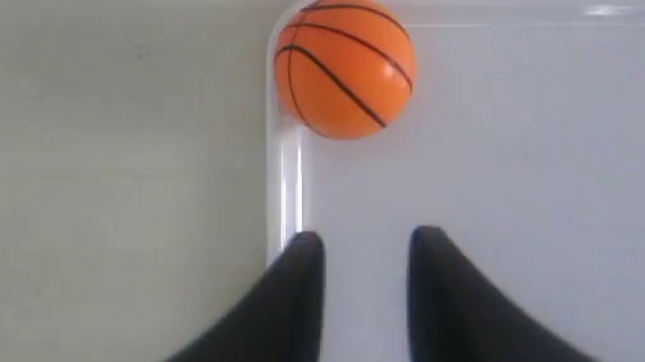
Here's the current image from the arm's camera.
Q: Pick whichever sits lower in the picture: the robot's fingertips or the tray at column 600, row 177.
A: the robot's fingertips
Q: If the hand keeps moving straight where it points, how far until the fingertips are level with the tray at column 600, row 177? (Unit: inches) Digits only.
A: 7
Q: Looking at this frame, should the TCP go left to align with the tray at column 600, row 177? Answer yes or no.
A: no
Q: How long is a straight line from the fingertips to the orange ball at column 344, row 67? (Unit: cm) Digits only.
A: 13
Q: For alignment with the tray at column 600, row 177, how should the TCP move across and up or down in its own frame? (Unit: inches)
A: right: 4, then down: 2
